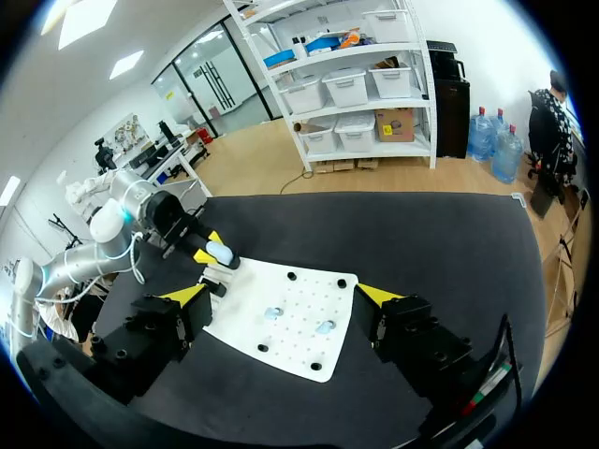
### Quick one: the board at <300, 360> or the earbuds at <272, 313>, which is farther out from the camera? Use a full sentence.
Of the earbuds at <272, 313> and the board at <300, 360>, the more remote from the camera is the earbuds.

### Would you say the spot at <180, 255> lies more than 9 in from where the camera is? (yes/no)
yes

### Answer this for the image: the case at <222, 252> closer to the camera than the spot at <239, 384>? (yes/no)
no

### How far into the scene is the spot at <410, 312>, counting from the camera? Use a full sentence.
The camera depth at the spot at <410, 312> is 2.3 in.

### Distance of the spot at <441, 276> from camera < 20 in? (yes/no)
yes

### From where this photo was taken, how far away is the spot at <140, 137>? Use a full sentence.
The distance from the camera to the spot at <140, 137> is 123.9 in.

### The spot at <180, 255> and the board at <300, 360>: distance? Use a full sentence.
Measured point to point, the spot at <180, 255> and the board at <300, 360> are 16.0 in apart.

